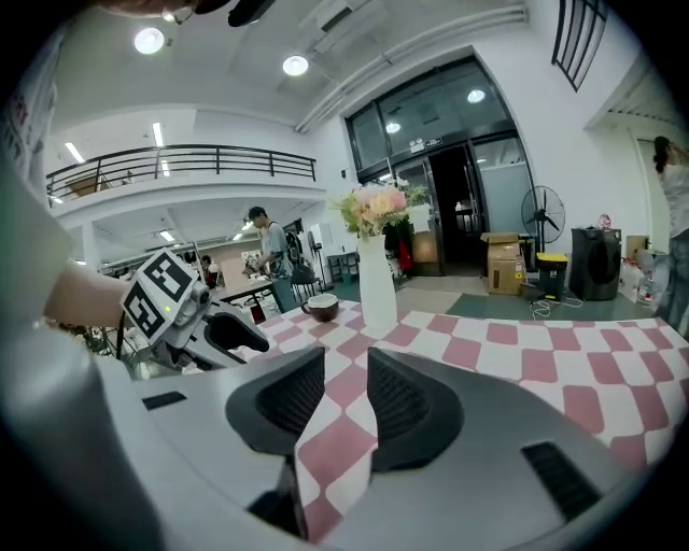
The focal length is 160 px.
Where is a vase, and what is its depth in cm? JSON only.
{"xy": [379, 302], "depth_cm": 39.5}
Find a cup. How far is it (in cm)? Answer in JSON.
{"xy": [324, 307], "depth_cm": 48.6}
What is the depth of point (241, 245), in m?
4.242
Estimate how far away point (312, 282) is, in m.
2.770
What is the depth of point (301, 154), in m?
3.652
